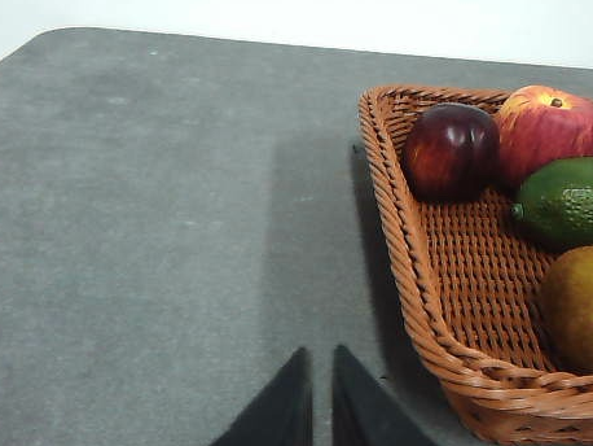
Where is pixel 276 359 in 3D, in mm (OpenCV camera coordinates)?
(-9, 64, 276)

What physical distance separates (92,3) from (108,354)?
523 millimetres

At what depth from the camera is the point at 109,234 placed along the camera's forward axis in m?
0.353

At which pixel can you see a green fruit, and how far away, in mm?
(584, 202), 324 mm

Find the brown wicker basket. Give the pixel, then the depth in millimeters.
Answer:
(443,262), 333 millimeters

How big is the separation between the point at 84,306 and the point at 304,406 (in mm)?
227

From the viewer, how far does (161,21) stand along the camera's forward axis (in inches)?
27.03

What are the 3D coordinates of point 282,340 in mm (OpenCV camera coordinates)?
(-7, 57, 287)

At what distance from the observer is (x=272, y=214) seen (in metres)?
0.383

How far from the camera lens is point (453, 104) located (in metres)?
0.385

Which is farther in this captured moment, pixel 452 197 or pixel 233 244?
pixel 452 197

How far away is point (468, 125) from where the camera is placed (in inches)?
14.45

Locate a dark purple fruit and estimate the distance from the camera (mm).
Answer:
(452, 149), 363 mm

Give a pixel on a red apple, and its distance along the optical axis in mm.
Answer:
(547, 129), 363 mm

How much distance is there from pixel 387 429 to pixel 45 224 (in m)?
0.316

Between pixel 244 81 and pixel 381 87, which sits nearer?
pixel 381 87

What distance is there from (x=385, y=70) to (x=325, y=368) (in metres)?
0.453

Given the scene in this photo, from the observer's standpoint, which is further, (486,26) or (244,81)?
(486,26)

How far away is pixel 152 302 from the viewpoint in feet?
0.999

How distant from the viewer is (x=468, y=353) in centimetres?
20.1

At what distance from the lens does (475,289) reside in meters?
0.315
